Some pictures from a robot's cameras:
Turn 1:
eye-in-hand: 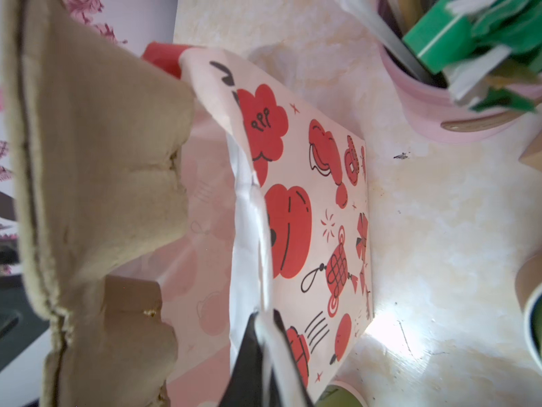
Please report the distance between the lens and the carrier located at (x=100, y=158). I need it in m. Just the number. 0.064
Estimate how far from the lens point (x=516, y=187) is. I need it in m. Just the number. 0.213
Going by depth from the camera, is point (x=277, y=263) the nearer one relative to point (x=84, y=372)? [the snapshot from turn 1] no
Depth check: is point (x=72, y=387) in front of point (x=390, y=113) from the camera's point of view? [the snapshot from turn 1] yes
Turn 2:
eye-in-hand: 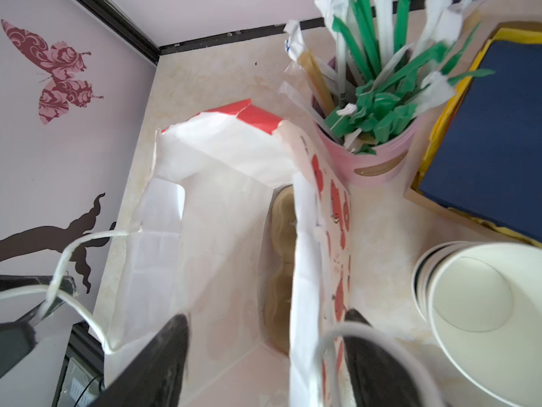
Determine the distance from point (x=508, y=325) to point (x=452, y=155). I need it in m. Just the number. 0.163
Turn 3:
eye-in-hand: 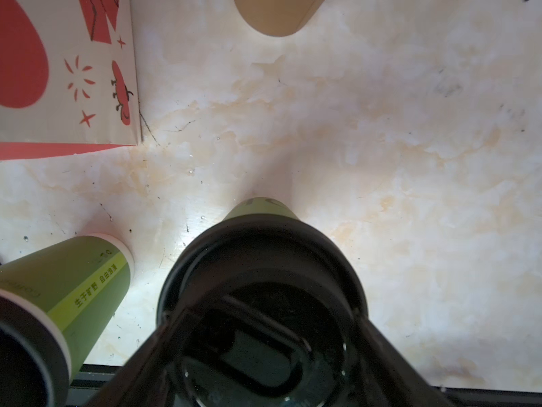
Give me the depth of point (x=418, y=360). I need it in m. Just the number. 0.268
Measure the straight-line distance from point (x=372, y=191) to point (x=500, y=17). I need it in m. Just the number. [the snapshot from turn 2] 0.274
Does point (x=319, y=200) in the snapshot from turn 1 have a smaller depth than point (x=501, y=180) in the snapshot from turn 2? yes
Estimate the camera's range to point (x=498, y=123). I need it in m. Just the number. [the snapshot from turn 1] 0.164
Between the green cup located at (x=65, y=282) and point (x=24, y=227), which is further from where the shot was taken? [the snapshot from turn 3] point (x=24, y=227)
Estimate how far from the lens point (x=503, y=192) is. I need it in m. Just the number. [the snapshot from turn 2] 0.242
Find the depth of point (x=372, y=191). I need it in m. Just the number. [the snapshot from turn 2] 0.344
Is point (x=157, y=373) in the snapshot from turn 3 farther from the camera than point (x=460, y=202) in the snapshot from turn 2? no
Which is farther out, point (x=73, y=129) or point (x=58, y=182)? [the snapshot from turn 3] point (x=58, y=182)
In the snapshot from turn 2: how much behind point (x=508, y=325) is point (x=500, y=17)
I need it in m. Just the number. 0.103
